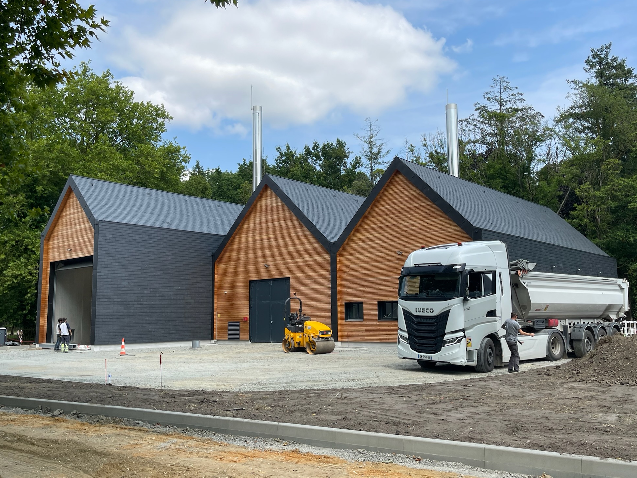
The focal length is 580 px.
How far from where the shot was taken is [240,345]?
102 ft

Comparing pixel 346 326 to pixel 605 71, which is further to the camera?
pixel 605 71

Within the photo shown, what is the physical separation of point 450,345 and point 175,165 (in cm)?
4457

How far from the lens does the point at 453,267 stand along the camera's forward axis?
15643 mm

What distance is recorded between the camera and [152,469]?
21.7 ft

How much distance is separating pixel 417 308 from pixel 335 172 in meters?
53.6

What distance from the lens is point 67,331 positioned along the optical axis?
1140 inches

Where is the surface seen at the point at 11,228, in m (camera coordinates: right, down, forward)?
(-21.12, -0.71, 40.27)

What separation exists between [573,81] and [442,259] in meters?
38.2

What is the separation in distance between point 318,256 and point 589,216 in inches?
862

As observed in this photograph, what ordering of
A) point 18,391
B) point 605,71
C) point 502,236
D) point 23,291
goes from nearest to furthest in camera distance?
point 18,391, point 502,236, point 23,291, point 605,71

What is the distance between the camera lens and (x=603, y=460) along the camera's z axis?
608cm

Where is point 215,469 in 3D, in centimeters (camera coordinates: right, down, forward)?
(-117, 262, 662)

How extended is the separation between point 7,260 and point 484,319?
34707mm

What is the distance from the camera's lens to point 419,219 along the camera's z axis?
2554 centimetres

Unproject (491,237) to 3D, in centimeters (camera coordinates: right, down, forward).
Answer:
(690, -5, 2322)

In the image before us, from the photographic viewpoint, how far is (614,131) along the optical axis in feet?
141

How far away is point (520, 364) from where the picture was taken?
59.1 feet

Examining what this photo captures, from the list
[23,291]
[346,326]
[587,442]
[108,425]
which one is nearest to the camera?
[587,442]

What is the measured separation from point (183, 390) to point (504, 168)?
128 feet

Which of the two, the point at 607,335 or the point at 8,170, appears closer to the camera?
the point at 8,170

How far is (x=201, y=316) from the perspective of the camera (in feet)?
110

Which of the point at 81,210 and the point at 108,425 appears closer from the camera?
the point at 108,425
